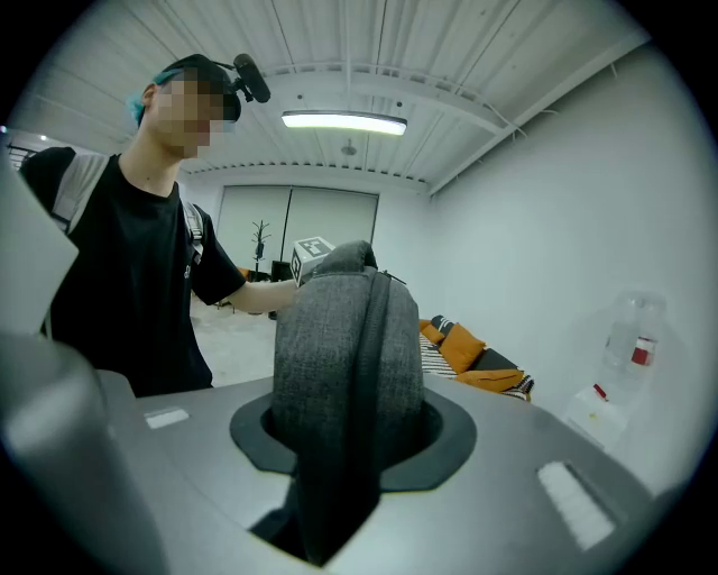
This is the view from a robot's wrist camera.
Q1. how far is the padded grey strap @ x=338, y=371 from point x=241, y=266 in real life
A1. Just about 3.99 m.

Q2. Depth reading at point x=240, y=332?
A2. About 2.13 m from the camera.

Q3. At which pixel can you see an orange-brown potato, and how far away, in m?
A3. No orange-brown potato in view, so I can't say.

